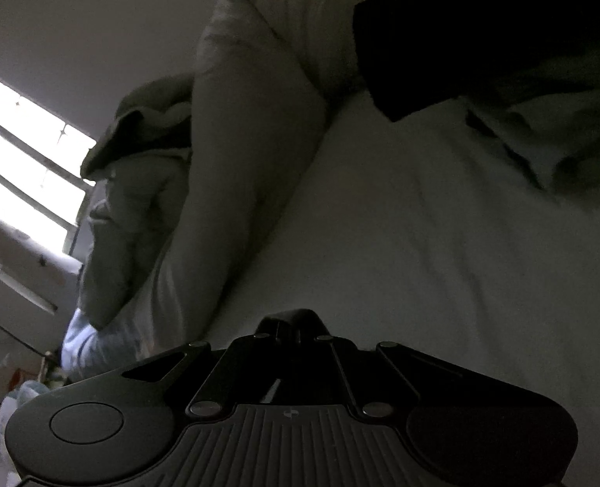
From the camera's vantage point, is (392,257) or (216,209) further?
(216,209)

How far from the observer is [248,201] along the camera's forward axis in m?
0.488

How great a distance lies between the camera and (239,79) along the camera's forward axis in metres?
0.466

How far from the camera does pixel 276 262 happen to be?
46.3 centimetres

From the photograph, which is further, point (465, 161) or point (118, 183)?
point (118, 183)

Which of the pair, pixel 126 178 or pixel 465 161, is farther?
pixel 126 178

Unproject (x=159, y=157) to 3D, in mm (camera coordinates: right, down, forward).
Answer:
(-257, -161, 480)

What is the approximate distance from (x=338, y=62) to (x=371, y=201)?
1.181ft

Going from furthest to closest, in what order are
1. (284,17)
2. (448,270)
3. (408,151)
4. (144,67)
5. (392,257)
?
(144,67) > (284,17) > (408,151) > (392,257) > (448,270)

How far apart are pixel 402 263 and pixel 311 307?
0.124 meters

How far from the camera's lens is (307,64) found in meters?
0.523

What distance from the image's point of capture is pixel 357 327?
0.868 feet

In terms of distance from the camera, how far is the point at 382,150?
1.256ft

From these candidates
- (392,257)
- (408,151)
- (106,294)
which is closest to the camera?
(392,257)

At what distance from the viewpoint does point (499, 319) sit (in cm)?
15.7

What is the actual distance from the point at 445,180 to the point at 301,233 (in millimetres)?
236

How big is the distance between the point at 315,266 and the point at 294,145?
0.829 ft

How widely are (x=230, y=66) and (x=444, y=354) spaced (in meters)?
0.546

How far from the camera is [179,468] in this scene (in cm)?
3.8

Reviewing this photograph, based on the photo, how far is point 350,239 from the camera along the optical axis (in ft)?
1.127

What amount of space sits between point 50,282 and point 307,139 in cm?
120.1

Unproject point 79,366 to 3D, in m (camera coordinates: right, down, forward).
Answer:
(-0.624, 0.346, 0.603)

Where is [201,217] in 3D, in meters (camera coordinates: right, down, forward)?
(-0.164, -0.044, 0.471)
